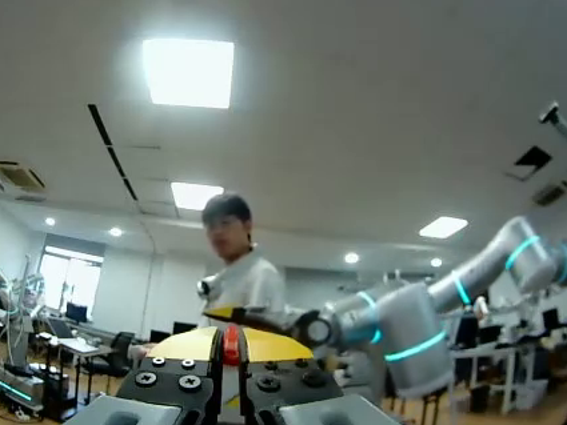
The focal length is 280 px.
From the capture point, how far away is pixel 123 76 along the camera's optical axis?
5.216 feet

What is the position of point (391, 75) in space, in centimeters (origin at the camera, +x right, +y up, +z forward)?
(77.9, 92.3, 168.6)

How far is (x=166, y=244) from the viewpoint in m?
4.447

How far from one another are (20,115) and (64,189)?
1.509 m

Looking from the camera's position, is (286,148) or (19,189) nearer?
(286,148)

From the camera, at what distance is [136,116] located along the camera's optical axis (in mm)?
1978

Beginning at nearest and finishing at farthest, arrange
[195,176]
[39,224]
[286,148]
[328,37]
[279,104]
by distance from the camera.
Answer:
[328,37] → [279,104] → [286,148] → [195,176] → [39,224]

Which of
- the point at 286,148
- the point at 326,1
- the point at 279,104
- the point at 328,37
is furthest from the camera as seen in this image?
the point at 286,148

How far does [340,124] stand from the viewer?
2.167 m

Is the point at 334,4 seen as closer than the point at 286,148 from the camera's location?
Yes

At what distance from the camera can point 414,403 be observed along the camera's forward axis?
304.1cm

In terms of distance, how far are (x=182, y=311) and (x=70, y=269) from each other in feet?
7.860

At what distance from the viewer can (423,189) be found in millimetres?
3051

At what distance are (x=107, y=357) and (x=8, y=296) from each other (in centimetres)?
121.0

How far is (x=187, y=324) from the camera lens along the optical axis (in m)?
4.134

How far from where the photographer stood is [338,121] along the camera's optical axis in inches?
83.99

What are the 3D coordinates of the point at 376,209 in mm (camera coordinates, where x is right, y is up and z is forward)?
(1201, 30, 3490)

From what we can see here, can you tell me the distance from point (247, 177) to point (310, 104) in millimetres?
1129

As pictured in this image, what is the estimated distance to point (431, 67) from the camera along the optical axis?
157.7 cm

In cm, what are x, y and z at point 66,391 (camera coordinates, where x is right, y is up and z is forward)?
(-198.4, -178.3, 170.0)

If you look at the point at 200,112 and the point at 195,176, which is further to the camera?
the point at 195,176

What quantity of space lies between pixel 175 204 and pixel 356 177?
86.00 inches

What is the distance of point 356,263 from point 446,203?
7.522ft
